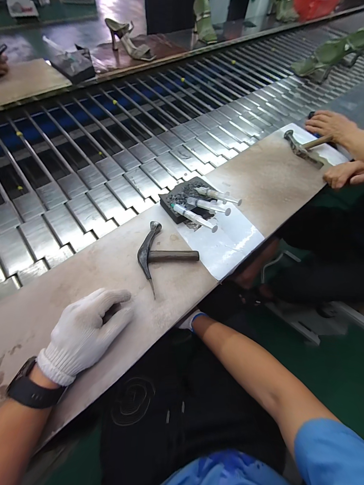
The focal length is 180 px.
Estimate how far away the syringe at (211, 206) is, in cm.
39.6
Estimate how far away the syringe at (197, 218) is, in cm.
39.0
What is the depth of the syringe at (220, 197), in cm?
42.5
